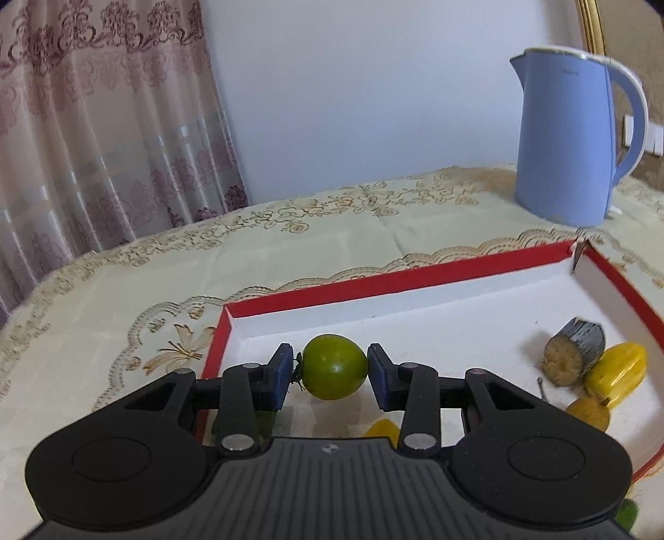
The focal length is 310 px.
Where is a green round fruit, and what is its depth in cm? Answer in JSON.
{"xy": [335, 366], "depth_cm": 13.0}
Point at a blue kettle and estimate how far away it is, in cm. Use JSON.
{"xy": [568, 171], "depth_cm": 28.2}
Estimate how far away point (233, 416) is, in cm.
6.9
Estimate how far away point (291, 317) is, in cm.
23.1
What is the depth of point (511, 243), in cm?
29.0
